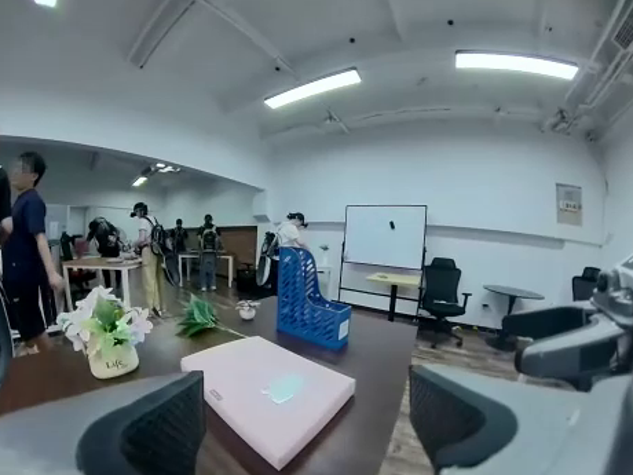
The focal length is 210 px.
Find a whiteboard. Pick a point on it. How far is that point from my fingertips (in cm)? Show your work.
Where the fingertips would meet: pixel (322, 363), depth ≈ 11.0 cm
Whiteboard: pixel (370, 238), depth ≈ 293.6 cm
Ahead = object depth - fingertip depth = 293.6 - 11.0 = 282.6 cm
Right of the fingertips ≈ 90.4 cm
Down from the fingertips ≈ -47.3 cm
Straight-line distance = sqrt(ahead^2 + right^2 + down^2) = sqrt(282.6^2 + 90.4^2 + (-47.3)^2) = 300.5 cm
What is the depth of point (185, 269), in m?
4.682
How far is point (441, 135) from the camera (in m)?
2.364
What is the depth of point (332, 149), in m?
3.249
